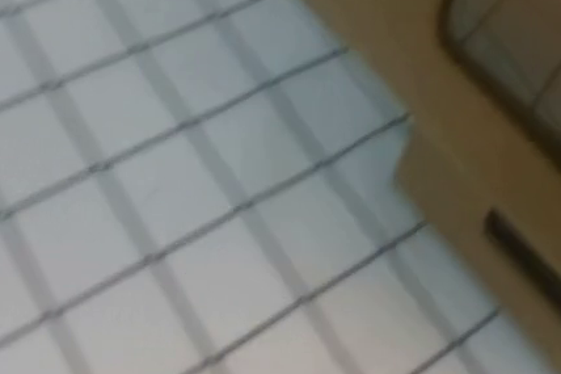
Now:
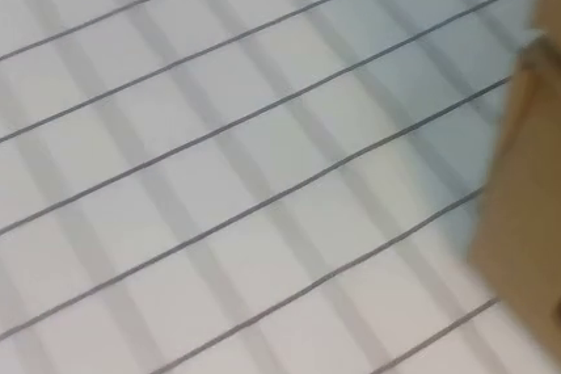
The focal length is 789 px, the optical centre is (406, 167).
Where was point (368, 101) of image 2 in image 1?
[288, 31]
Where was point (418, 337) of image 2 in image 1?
[343, 263]
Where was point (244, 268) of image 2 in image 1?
[154, 195]
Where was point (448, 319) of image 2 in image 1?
[374, 245]
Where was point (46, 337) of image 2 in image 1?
out of view
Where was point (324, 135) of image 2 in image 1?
[240, 63]
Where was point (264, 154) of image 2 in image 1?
[175, 80]
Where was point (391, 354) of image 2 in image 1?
[314, 281]
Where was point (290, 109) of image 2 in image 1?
[203, 36]
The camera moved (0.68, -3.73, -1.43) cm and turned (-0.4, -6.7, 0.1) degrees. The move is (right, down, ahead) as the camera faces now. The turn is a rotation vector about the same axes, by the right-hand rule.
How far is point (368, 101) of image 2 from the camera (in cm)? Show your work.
Match in image 1: (288, 31)
Lens distortion: small
Without the rotation = (288, 31) rotated by (0.4, 6.7, -0.1) degrees = (381, 27)
Shift in y = 27 − 101 = -74 px
Pixels from centre = 27 − 167 = -140 px
Depth = (focal length × move down − pixels from centre × move ahead) / shift = (789 × (-3.73) − (-140) × (-1.43)) / (-74) = (-2942.97 − 200.2) / (-74) = -3143.17 / (-74) = 42.5 cm
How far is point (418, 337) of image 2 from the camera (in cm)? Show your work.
Match in image 1: (343, 263)
Lens distortion: small
Without the rotation = (343, 263) rotated by (0.4, 6.7, -0.1) degrees = (436, 257)
Shift in y = 257 − 337 = -80 px
Pixels from centre = 257 − 167 = 90 px
Depth = (focal length × move down − pixels from centre × move ahead) / shift = (789 × (-3.73) − 90 × (-1.43)) / (-80) = (-2942.97 − (-128.7)) / (-80) = -2814.27 / (-80) = 35.2 cm
